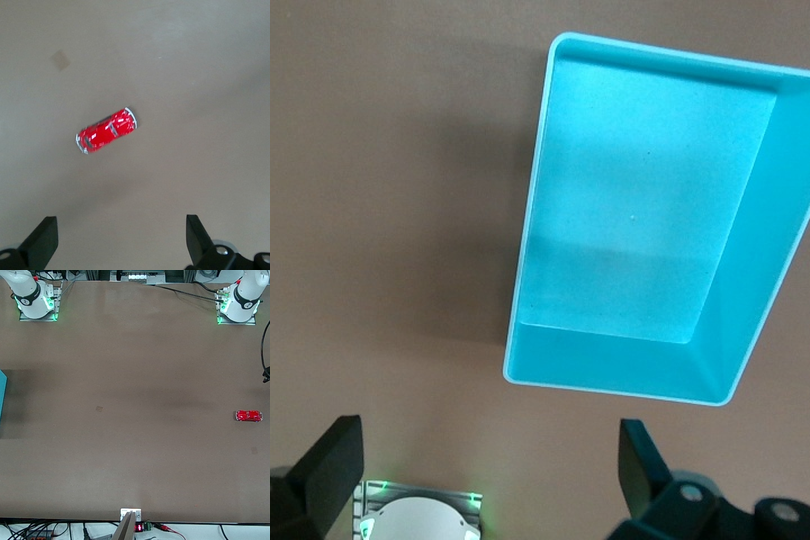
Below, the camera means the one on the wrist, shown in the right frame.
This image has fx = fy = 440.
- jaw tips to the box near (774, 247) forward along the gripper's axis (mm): 246
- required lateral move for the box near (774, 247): right
